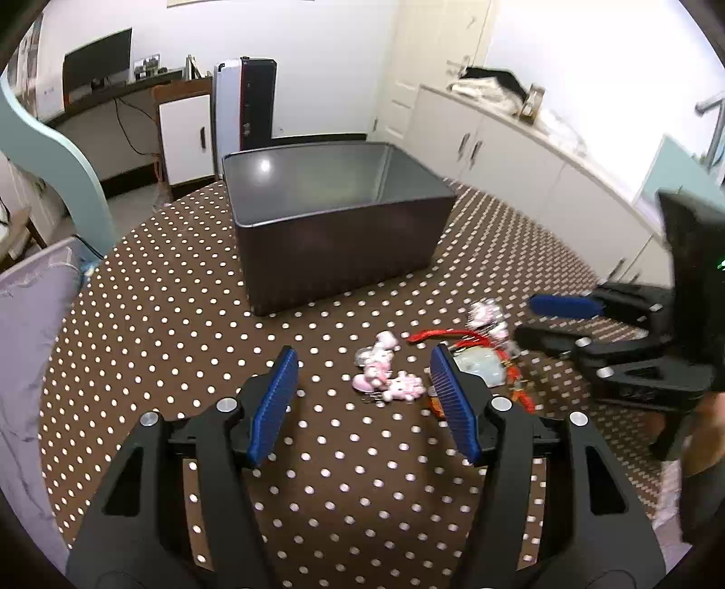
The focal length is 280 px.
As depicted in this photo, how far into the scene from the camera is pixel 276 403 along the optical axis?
0.276ft

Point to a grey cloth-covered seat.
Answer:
(27, 326)

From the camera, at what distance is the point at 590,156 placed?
0.90 meters

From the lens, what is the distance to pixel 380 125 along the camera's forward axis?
2.13 metres

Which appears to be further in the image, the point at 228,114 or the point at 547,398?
the point at 228,114

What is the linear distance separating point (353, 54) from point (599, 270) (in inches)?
85.26

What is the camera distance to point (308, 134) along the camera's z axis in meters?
2.05

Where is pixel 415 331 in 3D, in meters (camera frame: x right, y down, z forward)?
(0.033, 0.032, 0.175)

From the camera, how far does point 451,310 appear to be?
0.638 ft

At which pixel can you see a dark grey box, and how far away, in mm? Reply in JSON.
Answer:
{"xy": [340, 236], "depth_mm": 150}

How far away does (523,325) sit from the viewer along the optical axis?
6.10 inches

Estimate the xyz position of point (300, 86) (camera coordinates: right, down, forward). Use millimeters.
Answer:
(-481, -1452, 1696)

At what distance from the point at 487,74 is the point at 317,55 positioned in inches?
50.94

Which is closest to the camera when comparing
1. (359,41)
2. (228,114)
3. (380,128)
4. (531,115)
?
(531,115)

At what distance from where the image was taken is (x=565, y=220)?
751 millimetres

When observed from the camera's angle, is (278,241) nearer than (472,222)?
Yes

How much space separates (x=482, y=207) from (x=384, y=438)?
29.3cm

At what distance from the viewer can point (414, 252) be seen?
19.8cm

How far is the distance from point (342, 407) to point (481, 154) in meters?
1.11
